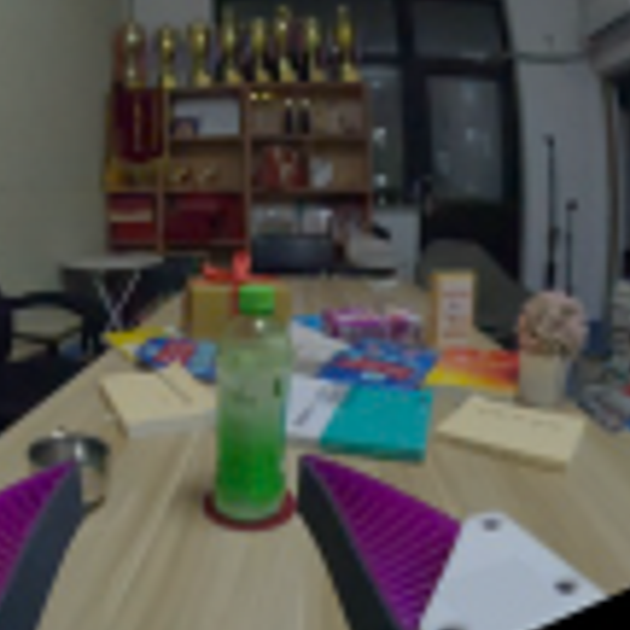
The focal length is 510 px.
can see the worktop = Yes
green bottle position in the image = column 253, row 434
